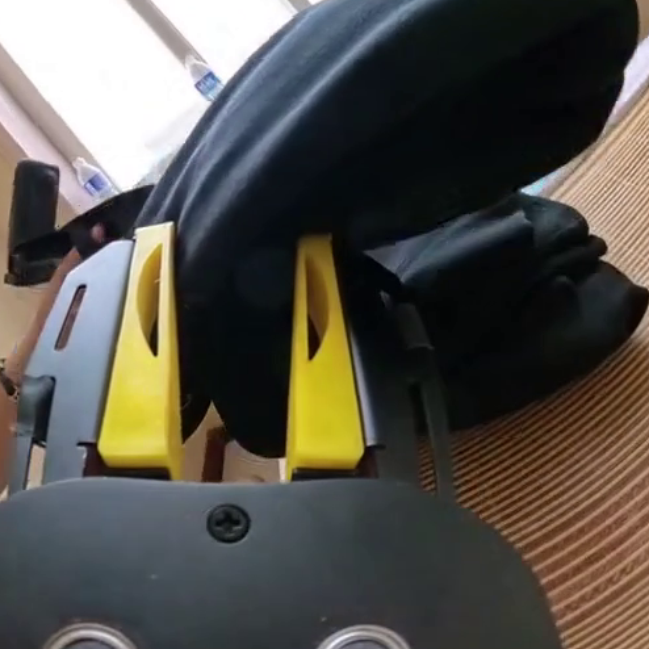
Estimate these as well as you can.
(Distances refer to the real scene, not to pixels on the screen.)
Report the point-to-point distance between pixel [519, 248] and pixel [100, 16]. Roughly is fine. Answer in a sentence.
My estimate is 122 cm.
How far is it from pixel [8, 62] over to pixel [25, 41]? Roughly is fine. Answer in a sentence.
It comes to 9 cm.
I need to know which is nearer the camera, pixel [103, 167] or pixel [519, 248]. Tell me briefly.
Looks like pixel [519, 248].
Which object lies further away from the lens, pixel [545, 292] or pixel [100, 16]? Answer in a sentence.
It would be pixel [100, 16].
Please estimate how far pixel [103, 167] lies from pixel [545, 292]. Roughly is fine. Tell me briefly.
Estimated: 116 cm.
